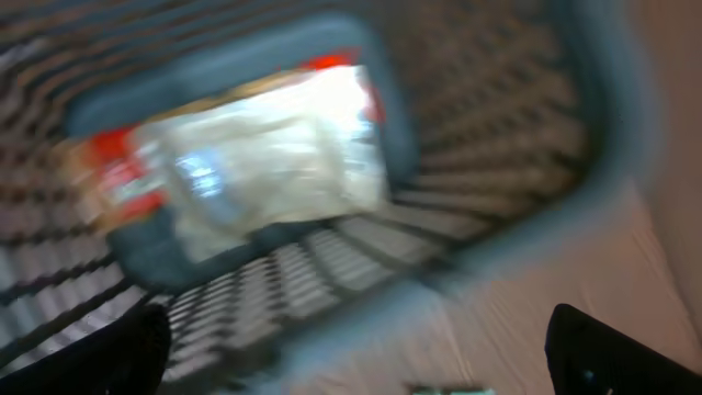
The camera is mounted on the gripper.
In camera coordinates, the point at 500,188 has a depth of 280mm.
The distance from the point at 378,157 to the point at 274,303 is 237mm.
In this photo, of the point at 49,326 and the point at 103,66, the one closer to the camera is the point at 49,326.
